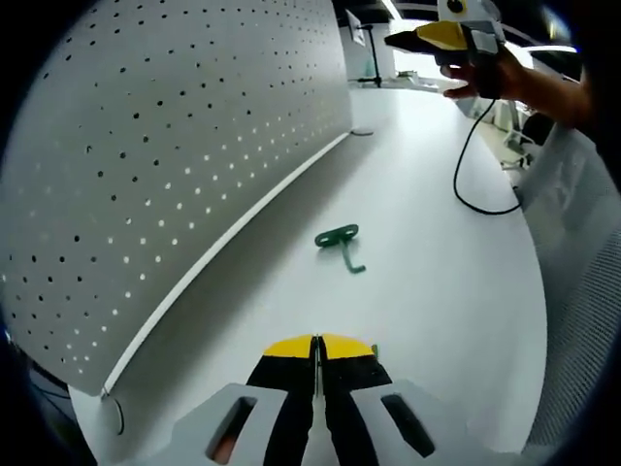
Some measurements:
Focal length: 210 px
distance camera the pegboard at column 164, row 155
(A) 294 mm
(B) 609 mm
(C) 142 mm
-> C
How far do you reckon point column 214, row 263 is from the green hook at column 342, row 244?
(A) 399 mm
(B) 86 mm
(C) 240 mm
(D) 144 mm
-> D
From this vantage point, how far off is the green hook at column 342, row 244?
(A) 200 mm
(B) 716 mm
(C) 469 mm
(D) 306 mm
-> A
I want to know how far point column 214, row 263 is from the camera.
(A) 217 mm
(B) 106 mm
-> A
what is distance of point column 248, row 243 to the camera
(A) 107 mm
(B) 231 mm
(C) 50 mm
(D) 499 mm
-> B
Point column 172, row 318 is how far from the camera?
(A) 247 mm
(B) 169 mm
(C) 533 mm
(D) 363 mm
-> B
